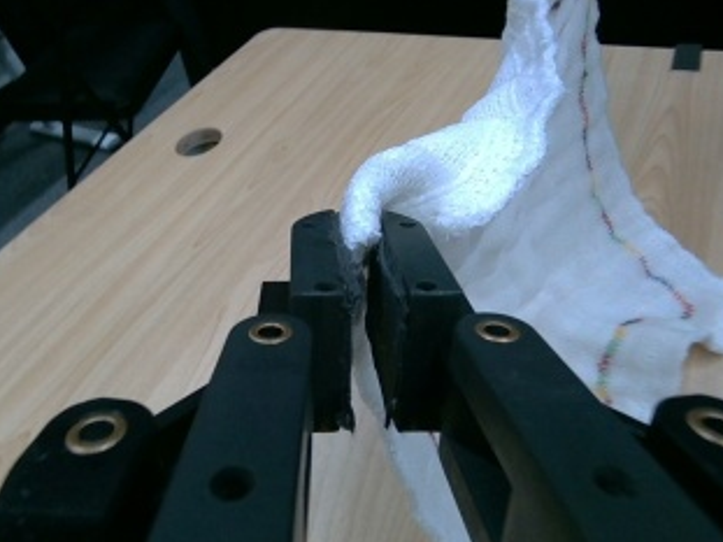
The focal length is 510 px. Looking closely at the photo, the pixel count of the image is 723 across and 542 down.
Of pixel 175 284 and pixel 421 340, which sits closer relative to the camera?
pixel 421 340

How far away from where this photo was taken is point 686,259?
31.4 cm

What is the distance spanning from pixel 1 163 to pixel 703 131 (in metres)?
2.226

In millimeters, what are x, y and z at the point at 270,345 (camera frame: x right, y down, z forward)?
(-13, 11, 73)

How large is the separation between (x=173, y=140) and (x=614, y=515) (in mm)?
538

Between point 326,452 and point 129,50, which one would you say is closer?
point 326,452

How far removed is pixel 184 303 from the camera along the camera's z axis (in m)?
0.357

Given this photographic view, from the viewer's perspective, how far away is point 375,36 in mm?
608

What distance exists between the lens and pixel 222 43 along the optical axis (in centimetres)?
101.1

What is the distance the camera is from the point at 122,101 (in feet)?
3.582

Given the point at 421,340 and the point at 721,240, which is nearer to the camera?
the point at 421,340

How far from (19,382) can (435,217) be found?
33.4 cm

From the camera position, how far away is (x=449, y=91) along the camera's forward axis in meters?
0.500

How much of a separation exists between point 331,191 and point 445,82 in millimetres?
190

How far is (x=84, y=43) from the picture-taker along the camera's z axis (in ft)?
4.096

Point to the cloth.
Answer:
(535, 222)

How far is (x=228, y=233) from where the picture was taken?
0.402 m

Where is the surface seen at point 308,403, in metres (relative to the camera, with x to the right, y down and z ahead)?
(-0.007, 0.017, 0.064)
